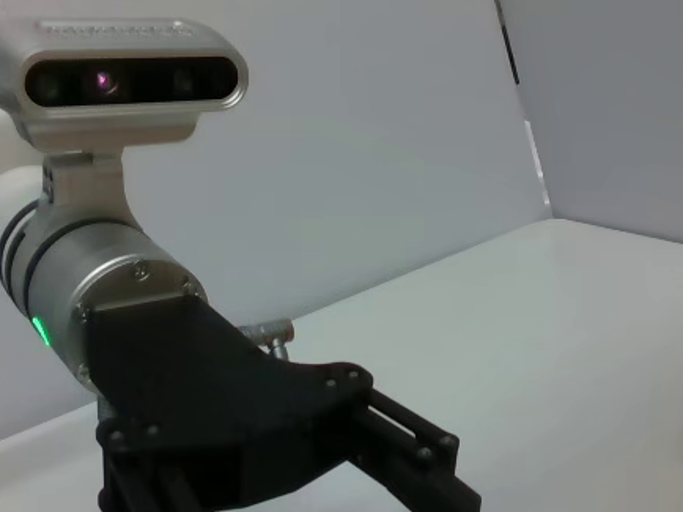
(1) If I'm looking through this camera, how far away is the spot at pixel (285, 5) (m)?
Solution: Looks like 0.798 m.
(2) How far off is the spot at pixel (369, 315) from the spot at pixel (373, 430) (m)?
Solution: 0.504 m
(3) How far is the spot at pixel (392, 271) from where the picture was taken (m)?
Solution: Roughly 0.875 m from the viewpoint.
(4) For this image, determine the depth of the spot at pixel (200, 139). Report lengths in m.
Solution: Estimated at 0.797 m.
